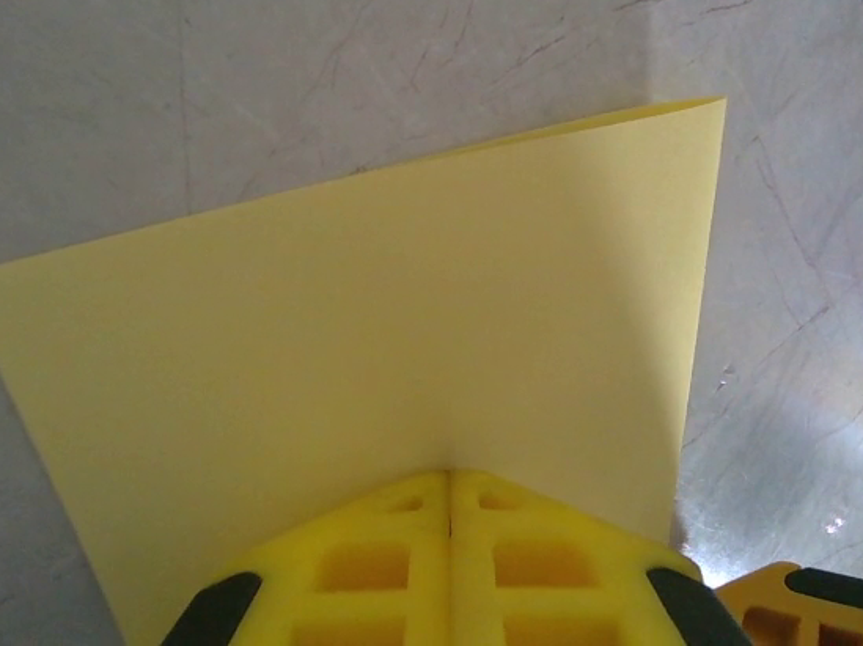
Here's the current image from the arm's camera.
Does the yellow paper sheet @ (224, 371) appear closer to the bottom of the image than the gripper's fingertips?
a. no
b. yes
a. no
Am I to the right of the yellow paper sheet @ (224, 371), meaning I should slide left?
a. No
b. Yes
b. Yes
